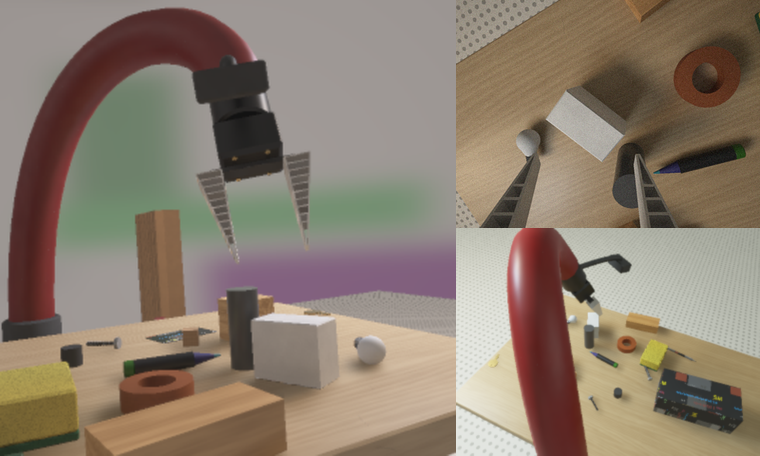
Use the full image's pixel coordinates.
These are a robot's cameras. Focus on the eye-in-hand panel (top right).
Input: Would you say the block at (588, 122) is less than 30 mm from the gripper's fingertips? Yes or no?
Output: No
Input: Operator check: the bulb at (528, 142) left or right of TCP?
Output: left
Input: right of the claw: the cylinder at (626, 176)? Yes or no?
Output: Yes
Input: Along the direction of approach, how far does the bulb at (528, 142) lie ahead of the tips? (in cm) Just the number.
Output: 7.5
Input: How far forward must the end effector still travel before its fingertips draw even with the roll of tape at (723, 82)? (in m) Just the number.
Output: 0.094
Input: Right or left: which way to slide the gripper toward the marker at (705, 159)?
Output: right
